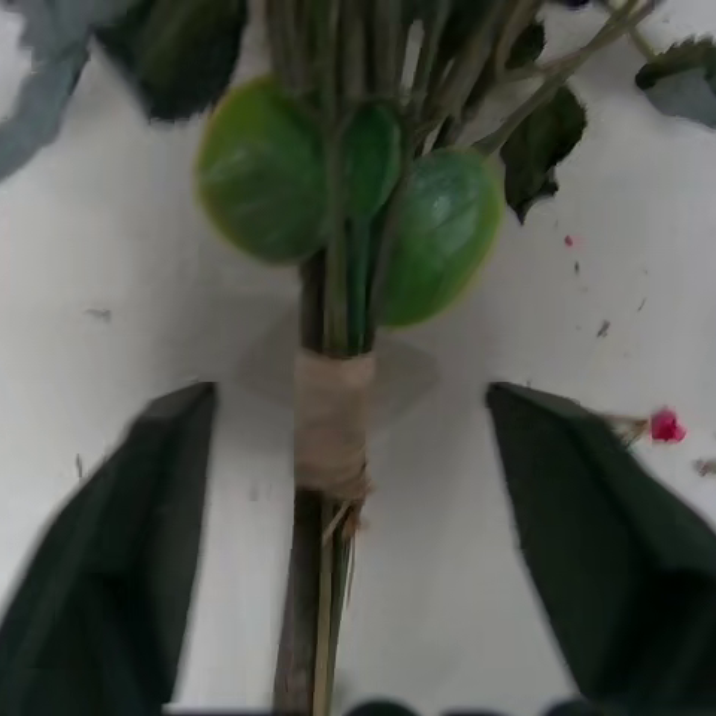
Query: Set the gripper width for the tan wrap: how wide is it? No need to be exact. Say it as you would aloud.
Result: Twelve millimetres.
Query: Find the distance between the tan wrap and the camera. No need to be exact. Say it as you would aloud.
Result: Ninety-two millimetres.
